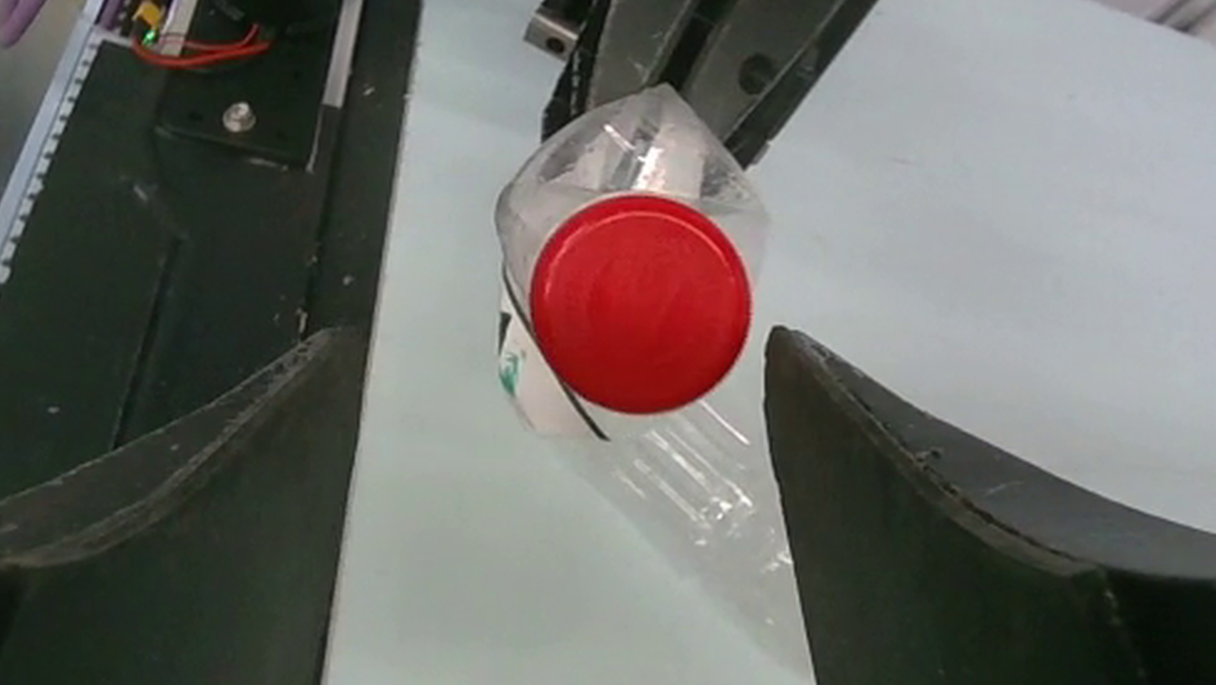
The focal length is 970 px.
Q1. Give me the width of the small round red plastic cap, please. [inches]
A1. about 1.2 inches

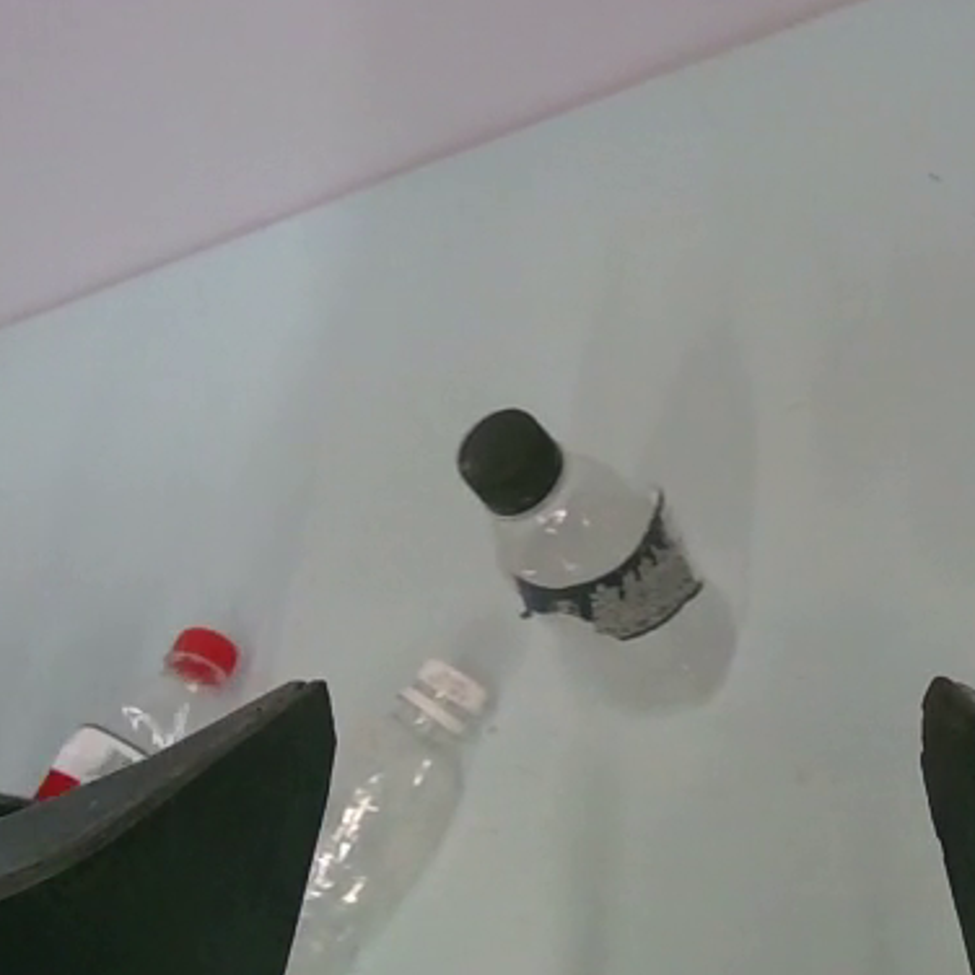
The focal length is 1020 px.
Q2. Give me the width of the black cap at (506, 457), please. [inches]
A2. about 1.2 inches

